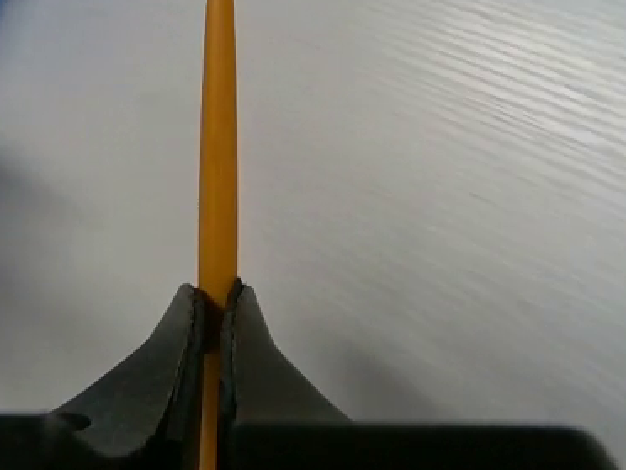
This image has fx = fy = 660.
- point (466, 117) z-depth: 22 centimetres
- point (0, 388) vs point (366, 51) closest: point (366, 51)
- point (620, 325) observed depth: 21 centimetres
